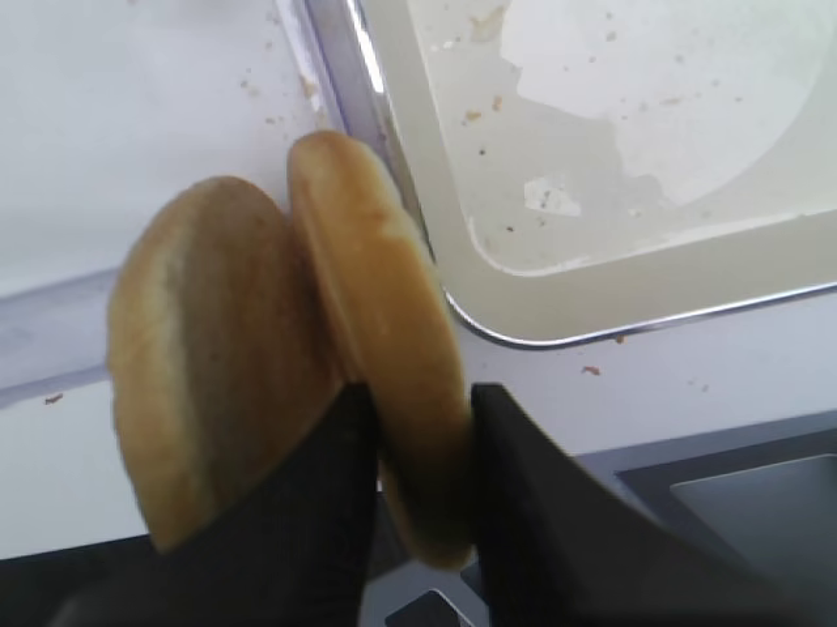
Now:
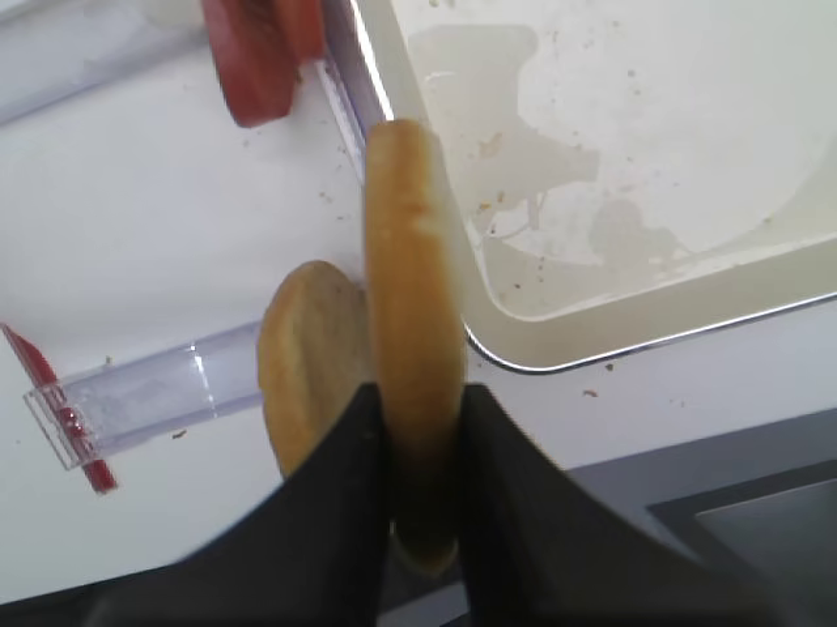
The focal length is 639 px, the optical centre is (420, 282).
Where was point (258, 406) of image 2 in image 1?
hidden
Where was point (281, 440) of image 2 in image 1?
[140, 460]
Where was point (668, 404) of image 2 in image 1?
[686, 387]
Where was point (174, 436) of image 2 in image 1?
[47, 401]
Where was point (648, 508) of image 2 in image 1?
[617, 475]
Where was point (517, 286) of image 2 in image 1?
[509, 229]
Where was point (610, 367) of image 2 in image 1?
[619, 341]
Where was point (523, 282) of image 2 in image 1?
[518, 225]
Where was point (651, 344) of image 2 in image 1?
[687, 316]
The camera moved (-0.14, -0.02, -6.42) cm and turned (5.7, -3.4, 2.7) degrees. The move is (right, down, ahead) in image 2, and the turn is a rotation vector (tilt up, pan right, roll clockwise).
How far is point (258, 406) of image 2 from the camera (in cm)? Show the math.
In image 1: hidden, so can't triangulate
Depth by eye ≈ 27.5 cm
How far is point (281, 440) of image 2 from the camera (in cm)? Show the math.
In image 1: (140, 460)
Lens distortion: small
With the camera's turn undone = (140, 460) rotated by (-5.7, 3.4, -2.7) degrees = (186, 538)
Disparity in y = 538 - 440 = 98 px
Pixels from centre = 538 - 282 = 256 px
Depth = (focal length × move down - pixels from centre × move ahead) / disparity = (639 × (-0.02) - 256 × (-6.42)) / 98 = (-12.78 - (-1643.52)) / 98 = 1630.74 / 98 = 16.6 cm
